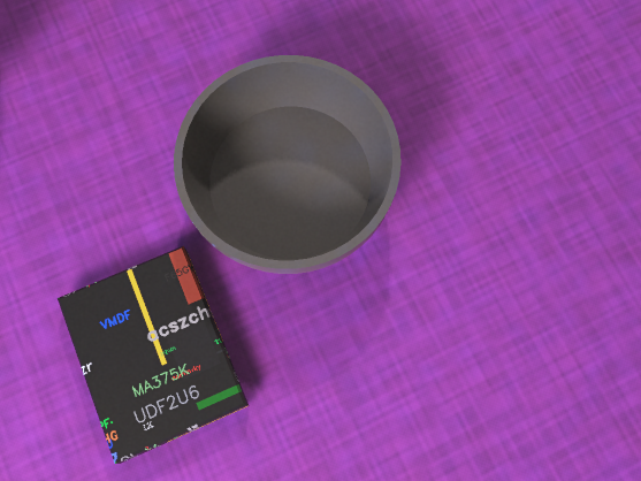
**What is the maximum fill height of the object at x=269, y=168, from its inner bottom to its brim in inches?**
1 inch

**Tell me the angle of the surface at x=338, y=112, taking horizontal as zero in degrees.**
62 degrees

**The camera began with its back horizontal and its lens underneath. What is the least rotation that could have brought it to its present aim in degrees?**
14 degrees

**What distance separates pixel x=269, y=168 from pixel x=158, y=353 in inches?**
3 inches

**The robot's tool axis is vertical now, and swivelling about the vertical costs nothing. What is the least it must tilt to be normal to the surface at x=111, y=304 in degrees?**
0 degrees

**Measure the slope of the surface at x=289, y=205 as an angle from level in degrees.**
0 degrees

